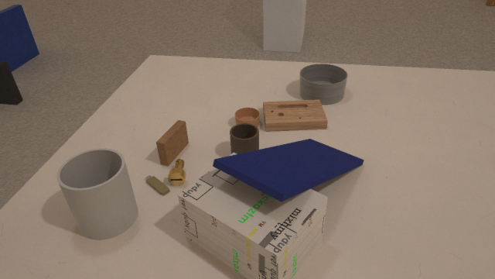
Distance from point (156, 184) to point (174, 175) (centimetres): 3
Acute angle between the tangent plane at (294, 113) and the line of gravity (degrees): 90
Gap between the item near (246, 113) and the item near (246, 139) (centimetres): 4
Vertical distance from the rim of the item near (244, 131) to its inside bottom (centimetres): 4
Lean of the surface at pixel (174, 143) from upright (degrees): 0
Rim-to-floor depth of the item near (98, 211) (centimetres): 7
